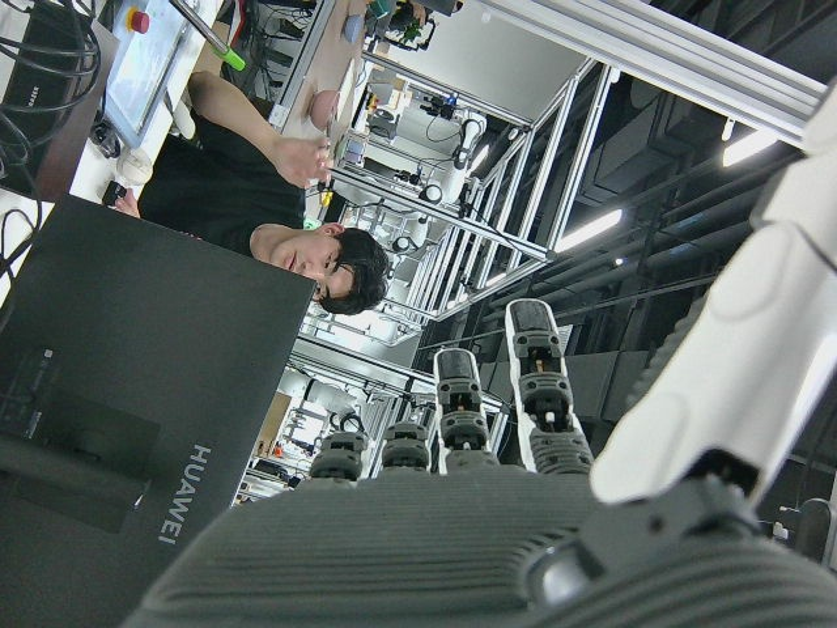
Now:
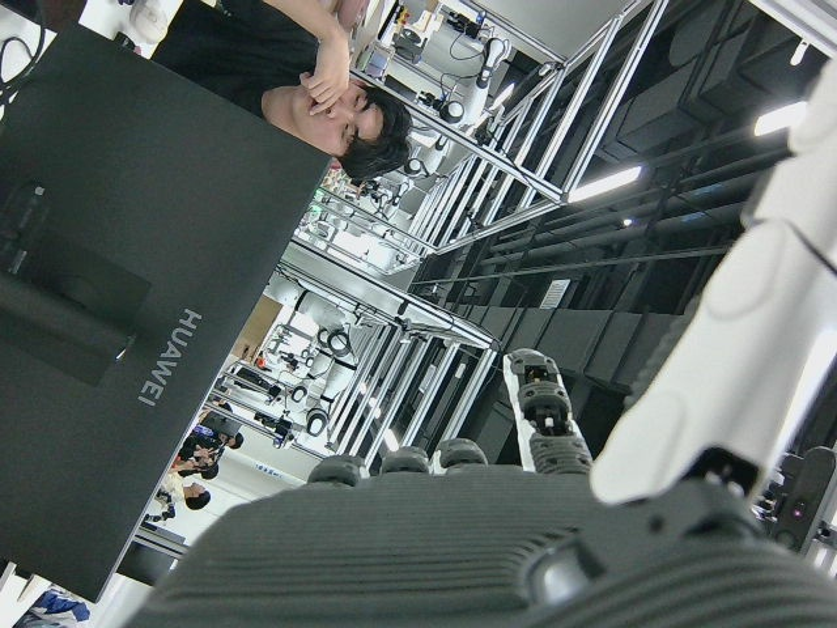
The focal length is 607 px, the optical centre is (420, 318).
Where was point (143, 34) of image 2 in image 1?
[130, 179]
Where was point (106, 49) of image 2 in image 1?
[98, 213]
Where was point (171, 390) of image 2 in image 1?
[190, 525]
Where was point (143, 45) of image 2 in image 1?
[132, 187]
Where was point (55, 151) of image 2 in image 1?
[59, 313]
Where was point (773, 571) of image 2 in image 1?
on the gripper
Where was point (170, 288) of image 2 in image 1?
[179, 427]
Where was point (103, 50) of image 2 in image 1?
[95, 215]
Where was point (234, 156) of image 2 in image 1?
[226, 294]
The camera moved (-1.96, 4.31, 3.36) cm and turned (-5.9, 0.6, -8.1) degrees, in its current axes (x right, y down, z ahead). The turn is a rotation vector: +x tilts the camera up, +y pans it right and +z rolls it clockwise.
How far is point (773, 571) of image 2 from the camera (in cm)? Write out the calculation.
In image 1: it moves with the camera, so can't triangulate
Estimated depth: about 6.8 cm
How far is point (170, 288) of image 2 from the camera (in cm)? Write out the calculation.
In image 1: (179, 427)
Lens distortion: small
Without the rotation = (179, 427) rotated by (5.9, -0.6, 8.1) degrees = (166, 329)
Disparity in y = 329 - 288 = 41 px
Pixels from centre = 329 - 318 = 11 px
Depth = (focal length * move down - pixels from centre * move ahead) / disparity = (607 * 4.31 - 11 * 3.36) / 41 = (2616.17 - 36.96) / 41 = 2579.21 / 41 = 62.9 cm
